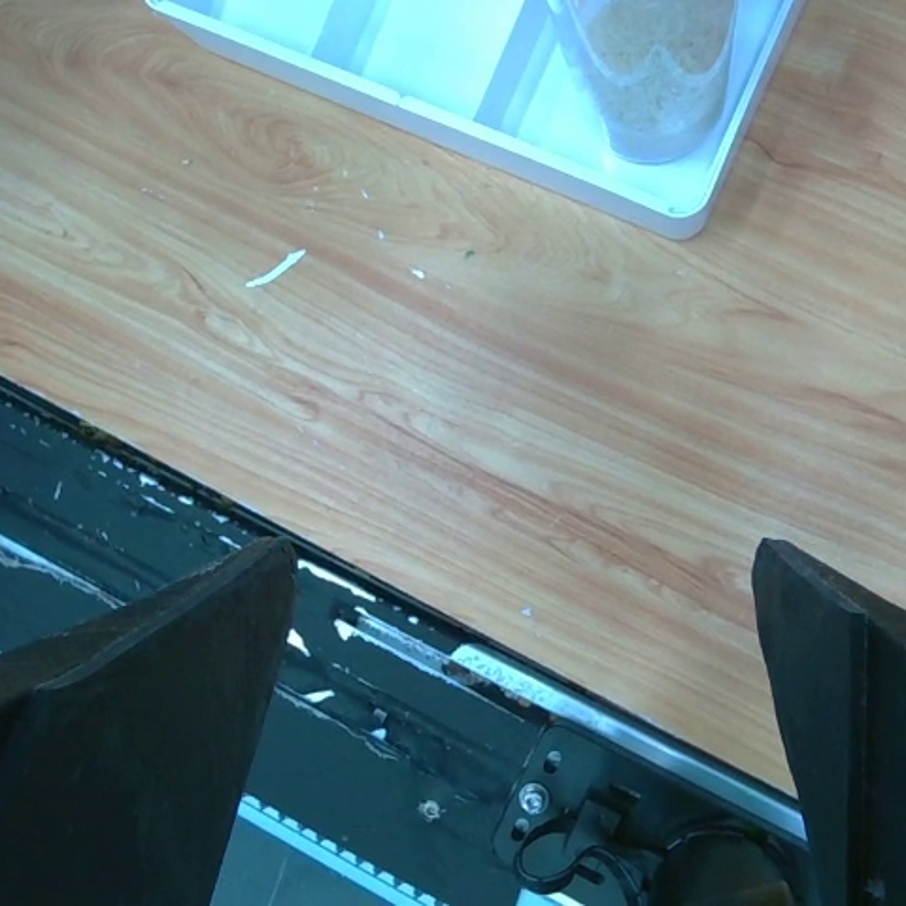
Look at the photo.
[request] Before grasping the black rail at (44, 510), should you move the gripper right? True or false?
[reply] false
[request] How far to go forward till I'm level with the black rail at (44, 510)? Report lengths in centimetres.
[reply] 15.9 centimetres
